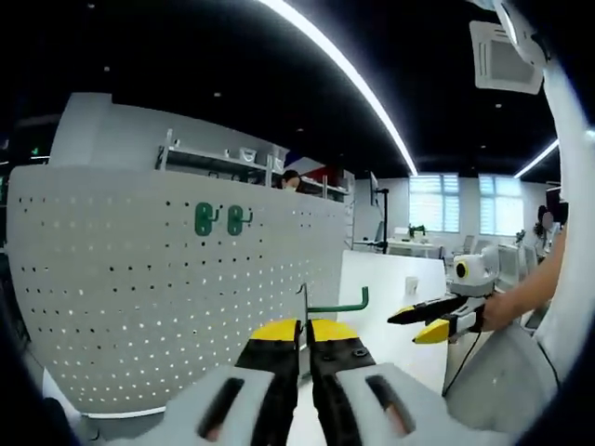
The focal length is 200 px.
<question>So how far away from us is point (412, 348) in this picture? No need to be exact. Tell me briefly.</question>
<answer>Looks like 0.38 metres.</answer>
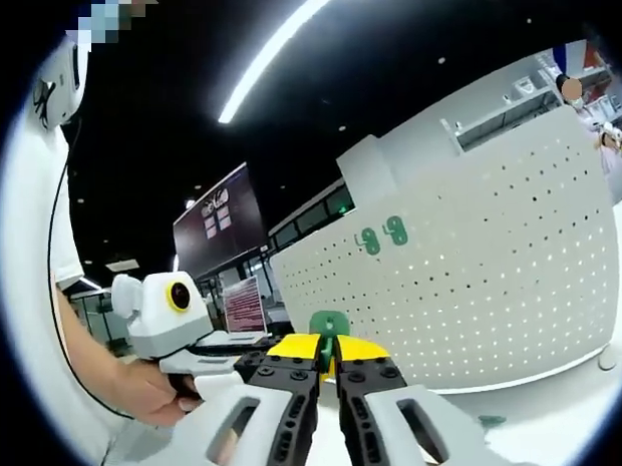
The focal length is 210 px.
<question>So how far away from us is the white pegboard seen at (473, 281) in this picture? No need to be exact. Tell me briefly.</question>
<answer>Looks like 0.22 metres.</answer>
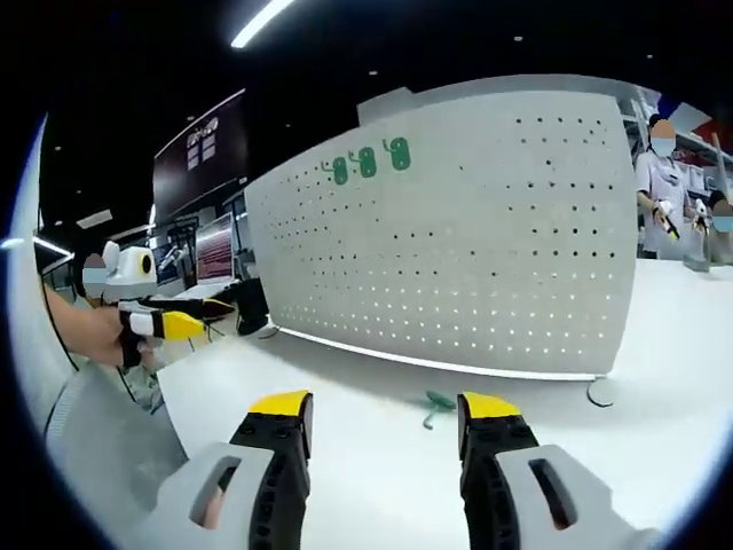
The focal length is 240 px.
<question>So how far away from us is the hook seen at (435, 403) in this picture? No need to be exact. Tell me briefly.</question>
<answer>Looks like 0.28 metres.</answer>
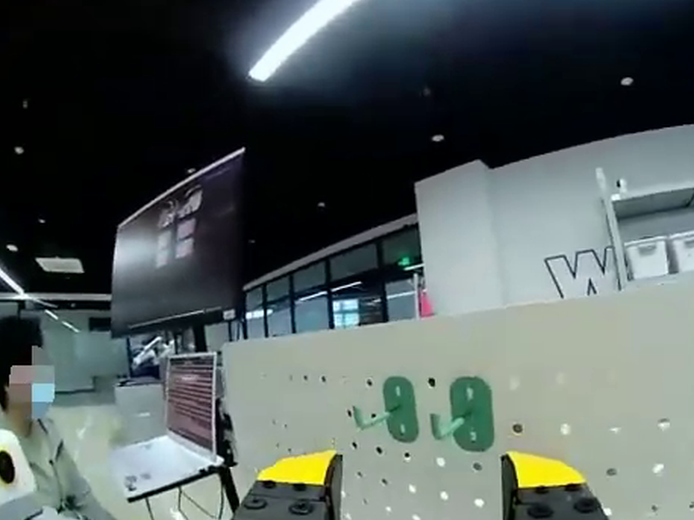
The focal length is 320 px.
<question>So how far away from us is the laptop seen at (171, 441) in this picture? No need to be exact. Tell me briefly.</question>
<answer>Looks like 0.70 metres.</answer>
